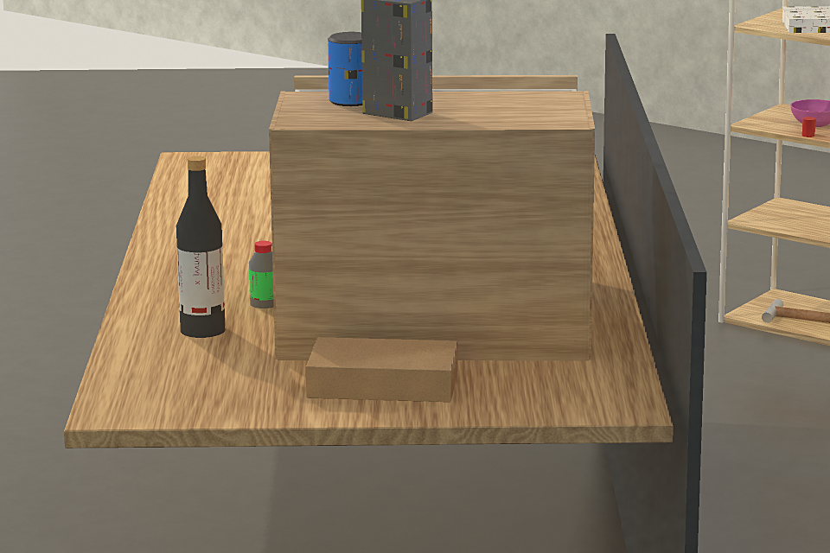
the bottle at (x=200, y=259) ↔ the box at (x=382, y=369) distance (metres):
0.4
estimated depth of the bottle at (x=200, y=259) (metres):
4.0
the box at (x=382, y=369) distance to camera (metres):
3.7
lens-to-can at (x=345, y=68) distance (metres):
3.9
